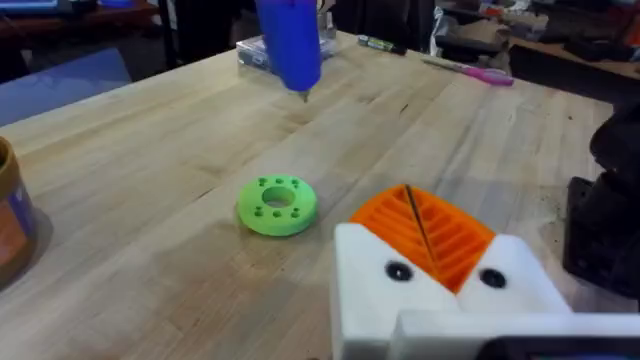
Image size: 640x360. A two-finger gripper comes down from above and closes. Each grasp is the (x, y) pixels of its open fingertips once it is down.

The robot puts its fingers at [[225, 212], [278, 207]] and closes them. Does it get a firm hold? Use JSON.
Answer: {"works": true}

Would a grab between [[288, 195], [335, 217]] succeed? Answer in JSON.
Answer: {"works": false, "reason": "finger_hits_object"}

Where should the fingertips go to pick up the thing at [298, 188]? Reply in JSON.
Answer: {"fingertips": [[277, 205], [323, 230]]}

